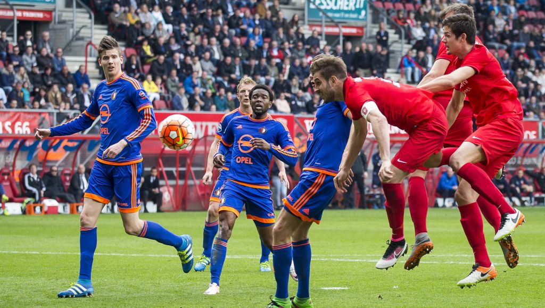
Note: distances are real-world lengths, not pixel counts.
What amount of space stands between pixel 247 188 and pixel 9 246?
5.87 metres

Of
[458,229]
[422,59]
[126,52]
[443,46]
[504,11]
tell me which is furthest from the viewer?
[504,11]

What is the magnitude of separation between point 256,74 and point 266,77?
42 cm

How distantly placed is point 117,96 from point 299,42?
22821mm

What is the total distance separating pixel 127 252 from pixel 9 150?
9822 mm

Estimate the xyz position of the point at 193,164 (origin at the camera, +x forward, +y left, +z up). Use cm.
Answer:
(2373, 231, -30)

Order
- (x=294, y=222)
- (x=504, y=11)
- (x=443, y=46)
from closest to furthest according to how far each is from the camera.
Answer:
(x=294, y=222)
(x=443, y=46)
(x=504, y=11)

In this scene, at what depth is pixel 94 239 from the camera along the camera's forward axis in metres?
8.50

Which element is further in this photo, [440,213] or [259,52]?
[259,52]

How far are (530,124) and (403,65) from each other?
614 cm

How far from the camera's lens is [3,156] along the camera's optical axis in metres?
21.2

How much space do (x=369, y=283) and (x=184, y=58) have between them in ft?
61.9

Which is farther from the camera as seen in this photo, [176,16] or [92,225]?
[176,16]

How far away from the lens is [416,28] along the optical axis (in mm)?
35875

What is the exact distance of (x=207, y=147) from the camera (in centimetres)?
2345

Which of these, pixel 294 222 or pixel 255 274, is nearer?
pixel 294 222

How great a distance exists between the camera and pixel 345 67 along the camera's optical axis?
7113 mm

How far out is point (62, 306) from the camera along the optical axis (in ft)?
24.0

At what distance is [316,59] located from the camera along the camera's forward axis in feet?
23.0

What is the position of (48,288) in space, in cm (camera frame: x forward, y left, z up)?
(856, 236, -142)

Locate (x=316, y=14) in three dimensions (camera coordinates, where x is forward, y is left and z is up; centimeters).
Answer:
(3447, -189, 592)

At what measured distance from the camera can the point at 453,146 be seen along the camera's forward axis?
29.7ft

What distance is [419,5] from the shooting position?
3694 centimetres
